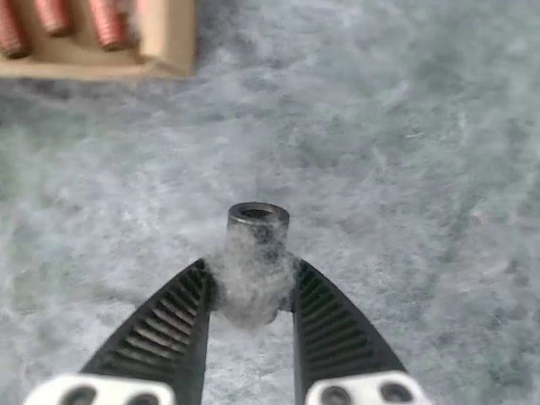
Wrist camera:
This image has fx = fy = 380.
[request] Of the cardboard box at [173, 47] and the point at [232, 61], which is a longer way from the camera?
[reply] point at [232, 61]
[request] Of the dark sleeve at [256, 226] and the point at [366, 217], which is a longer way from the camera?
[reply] point at [366, 217]
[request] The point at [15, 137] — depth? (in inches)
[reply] 5.6
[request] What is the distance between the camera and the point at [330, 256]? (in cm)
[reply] 14.7
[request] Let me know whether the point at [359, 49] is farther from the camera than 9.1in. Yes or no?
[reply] No
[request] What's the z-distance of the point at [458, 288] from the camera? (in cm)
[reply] 14.7
